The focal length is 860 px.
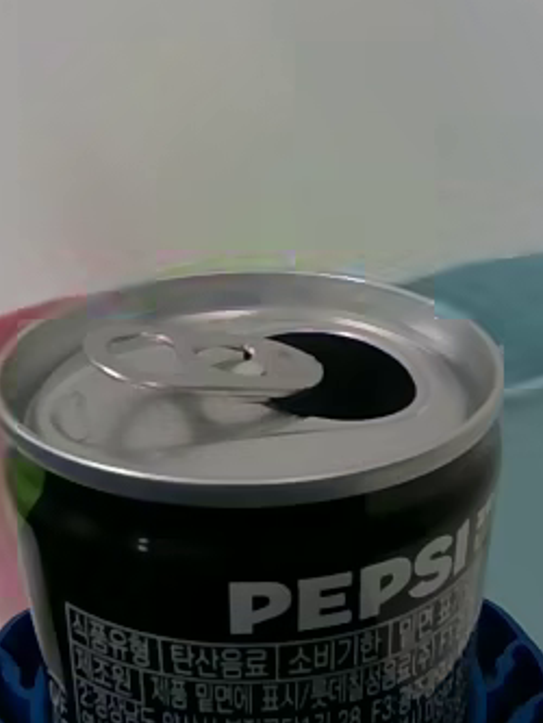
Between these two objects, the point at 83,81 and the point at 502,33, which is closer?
the point at 502,33

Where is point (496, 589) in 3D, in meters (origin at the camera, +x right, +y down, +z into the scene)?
(0.082, 0.083, 0.317)

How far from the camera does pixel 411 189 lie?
45.6cm

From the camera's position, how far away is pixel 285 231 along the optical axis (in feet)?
1.688

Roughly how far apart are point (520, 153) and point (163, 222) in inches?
9.78

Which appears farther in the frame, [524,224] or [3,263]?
[3,263]

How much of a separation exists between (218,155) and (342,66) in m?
0.105

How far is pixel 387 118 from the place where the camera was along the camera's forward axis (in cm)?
44.6

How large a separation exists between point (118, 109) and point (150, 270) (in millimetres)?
112

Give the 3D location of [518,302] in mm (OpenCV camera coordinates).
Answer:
(120, -29, 420)

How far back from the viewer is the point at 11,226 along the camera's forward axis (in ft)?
2.178

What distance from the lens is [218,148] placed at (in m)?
0.519

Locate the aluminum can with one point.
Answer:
(257, 580)

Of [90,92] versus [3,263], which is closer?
[90,92]

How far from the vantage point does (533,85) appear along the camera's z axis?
397 millimetres

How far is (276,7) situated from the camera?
0.458 m

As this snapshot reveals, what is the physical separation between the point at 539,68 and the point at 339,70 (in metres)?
0.107

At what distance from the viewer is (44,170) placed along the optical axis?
2.017 ft
